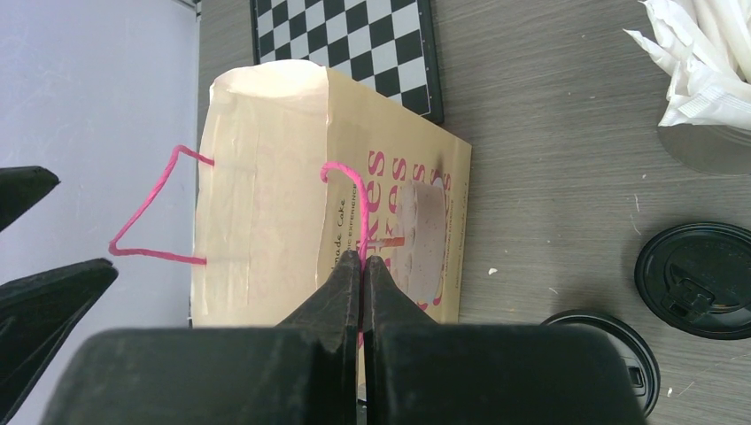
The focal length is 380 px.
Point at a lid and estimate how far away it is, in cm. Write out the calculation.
Position in the image: (692, 274)
Opposite edges: (692, 224), (692, 334)
Size in the image = 334 − 224 = 110 px
Real size ≈ 8.9 cm
Depth = focal length × real size / size in the image = 380 × 8.9 / 110 = 30.7 cm
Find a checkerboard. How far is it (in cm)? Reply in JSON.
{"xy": [366, 37], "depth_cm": 50.9}
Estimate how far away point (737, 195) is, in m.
0.316
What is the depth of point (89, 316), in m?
0.676
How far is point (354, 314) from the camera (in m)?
0.089
